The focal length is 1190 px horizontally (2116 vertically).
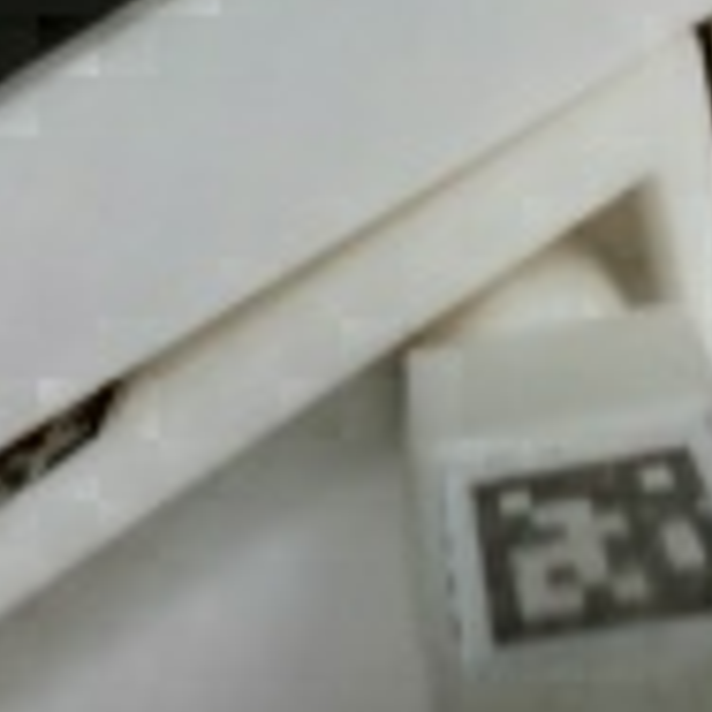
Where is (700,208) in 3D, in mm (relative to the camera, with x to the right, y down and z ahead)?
(38, -9, 133)

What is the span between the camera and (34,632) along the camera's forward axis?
165mm

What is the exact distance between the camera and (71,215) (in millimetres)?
131

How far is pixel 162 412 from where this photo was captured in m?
0.13

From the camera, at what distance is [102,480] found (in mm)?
135

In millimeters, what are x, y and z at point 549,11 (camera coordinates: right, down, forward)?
(21, -21, 128)

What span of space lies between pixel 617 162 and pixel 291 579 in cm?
5.7

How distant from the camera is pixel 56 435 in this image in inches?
5.36

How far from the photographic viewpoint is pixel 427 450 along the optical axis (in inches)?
5.14

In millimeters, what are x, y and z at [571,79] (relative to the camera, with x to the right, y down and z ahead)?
(23, -17, 129)

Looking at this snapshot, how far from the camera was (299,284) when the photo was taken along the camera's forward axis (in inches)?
5.27

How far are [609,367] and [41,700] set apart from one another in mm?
83

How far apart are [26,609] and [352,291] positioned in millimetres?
59

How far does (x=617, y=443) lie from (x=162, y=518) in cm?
6.6

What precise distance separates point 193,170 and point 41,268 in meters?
0.02

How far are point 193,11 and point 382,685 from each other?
0.211 feet

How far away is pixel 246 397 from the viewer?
0.13 meters

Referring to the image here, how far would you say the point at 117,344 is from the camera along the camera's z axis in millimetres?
133
